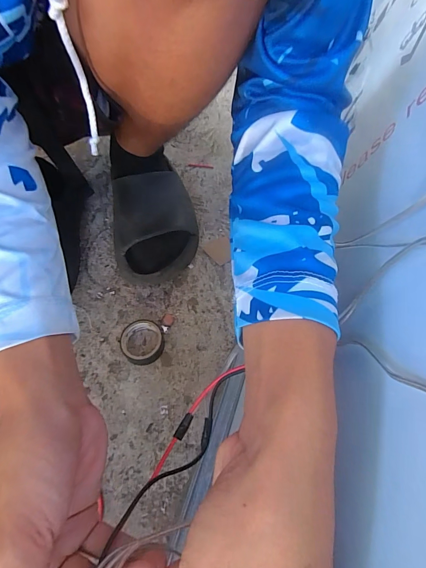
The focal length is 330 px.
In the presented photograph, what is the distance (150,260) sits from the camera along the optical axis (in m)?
0.439

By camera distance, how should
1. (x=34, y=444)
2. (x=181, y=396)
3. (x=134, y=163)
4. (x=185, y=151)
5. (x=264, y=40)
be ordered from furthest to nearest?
(x=185, y=151) → (x=134, y=163) → (x=181, y=396) → (x=264, y=40) → (x=34, y=444)

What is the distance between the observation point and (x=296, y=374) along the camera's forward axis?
0.145 m

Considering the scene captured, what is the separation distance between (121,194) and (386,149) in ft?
1.043

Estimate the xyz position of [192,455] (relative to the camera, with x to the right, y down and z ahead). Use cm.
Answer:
(-2.2, 17.9, 35.3)

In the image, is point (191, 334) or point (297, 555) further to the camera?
point (191, 334)

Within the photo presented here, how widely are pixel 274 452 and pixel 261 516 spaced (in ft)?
0.069

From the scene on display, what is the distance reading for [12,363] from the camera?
0.182 m

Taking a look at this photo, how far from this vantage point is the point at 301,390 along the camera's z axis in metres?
0.141

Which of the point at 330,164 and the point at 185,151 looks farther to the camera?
the point at 185,151

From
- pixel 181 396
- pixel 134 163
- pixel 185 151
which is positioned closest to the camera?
pixel 181 396

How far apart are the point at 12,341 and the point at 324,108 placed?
0.800 feet

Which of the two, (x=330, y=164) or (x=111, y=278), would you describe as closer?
(x=330, y=164)

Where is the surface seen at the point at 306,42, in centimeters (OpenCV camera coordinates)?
(6.0, -15.5, 21.3)

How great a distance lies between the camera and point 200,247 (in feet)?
1.597

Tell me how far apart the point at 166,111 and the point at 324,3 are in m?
0.130

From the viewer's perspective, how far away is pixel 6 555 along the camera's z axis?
13.2 cm

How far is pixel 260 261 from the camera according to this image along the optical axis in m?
0.192

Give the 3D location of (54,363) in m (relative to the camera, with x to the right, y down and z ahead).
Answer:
(-0.093, 0.046, 0.194)

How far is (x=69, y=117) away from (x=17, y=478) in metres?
0.404

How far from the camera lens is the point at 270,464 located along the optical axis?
0.126 m

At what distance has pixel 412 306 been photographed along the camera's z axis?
180mm

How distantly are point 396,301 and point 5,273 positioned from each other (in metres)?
0.232
